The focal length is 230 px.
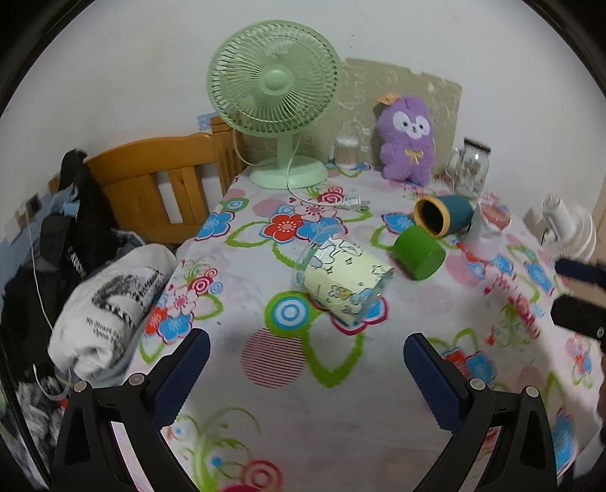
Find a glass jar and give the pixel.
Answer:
(472, 167)

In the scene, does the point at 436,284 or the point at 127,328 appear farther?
the point at 127,328

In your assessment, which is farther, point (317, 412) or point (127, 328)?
point (127, 328)

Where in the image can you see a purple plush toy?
[407,140]

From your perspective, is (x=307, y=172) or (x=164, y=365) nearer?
(x=164, y=365)

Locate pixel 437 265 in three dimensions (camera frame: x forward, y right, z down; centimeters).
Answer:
(25.7, 16.4, 0.2)

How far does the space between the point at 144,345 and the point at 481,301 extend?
0.399 metres

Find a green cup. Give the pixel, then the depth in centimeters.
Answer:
(419,254), 24.0 centimeters

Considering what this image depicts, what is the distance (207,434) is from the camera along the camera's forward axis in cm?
13.9

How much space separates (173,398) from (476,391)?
0.111 m

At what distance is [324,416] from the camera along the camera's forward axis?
0.157 metres

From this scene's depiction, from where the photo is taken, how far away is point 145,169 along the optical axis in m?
0.537

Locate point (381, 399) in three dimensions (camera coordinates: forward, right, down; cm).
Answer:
(16.5, 6.4, 11.4)

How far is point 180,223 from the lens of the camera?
26.93 inches

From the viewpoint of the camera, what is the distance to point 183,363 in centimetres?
7.7

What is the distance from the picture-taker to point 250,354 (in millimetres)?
198

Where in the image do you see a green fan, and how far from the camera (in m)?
(278,102), 0.300 m

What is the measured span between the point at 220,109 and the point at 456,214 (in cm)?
41.8

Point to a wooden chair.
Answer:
(139, 200)

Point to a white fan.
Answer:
(568, 231)

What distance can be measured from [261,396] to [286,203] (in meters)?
0.319

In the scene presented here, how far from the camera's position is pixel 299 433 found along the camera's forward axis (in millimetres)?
146

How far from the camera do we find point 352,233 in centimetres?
33.3
